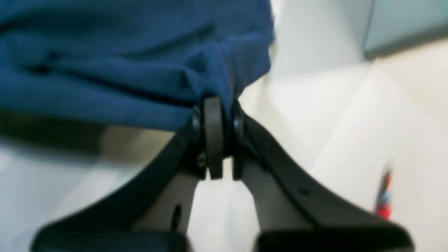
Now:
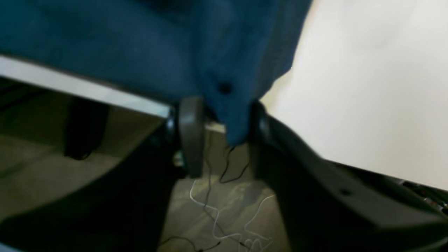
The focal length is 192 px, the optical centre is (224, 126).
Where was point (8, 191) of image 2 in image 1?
out of view
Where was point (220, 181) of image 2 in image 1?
out of view
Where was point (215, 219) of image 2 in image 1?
out of view
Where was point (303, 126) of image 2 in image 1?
out of view
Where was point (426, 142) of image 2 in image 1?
out of view
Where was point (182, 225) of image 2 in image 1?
out of view
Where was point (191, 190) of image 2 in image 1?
out of view
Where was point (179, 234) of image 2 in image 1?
out of view
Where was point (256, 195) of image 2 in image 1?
out of view
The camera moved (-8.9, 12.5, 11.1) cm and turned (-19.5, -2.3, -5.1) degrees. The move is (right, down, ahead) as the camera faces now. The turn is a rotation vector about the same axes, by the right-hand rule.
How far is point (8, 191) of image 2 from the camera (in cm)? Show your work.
In image 1: out of view, so can't triangulate
Depth by eye ≈ 81.1 cm
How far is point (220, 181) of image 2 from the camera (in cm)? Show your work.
In image 1: out of view, so can't triangulate
Depth by eye ≈ 107.9 cm
